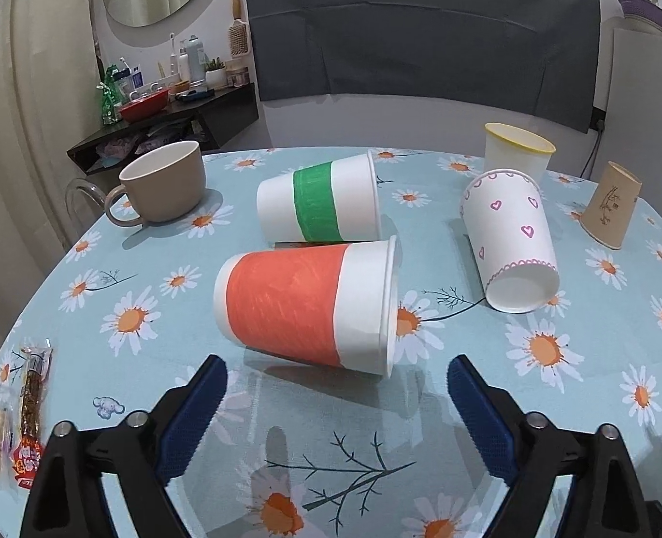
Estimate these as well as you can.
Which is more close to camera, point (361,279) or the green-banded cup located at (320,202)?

point (361,279)

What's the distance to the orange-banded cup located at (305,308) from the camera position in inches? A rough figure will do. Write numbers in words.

five inches

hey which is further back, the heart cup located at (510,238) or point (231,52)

point (231,52)

